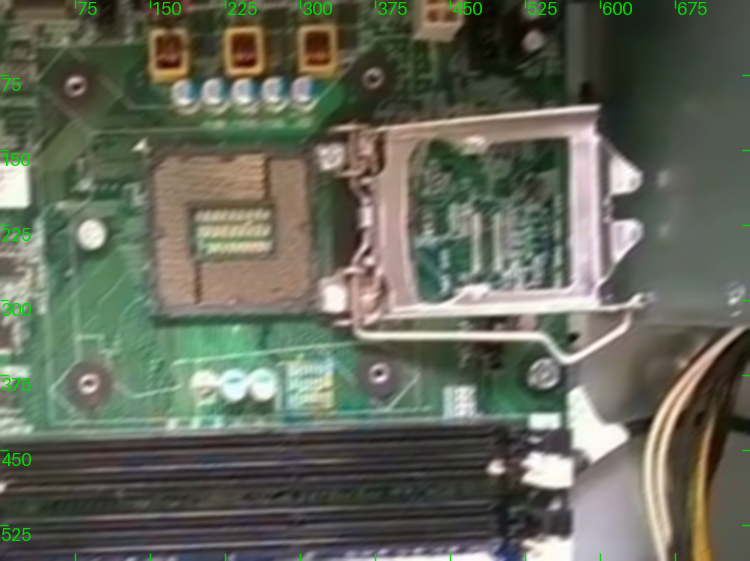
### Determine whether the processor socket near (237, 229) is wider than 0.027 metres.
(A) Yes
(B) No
A

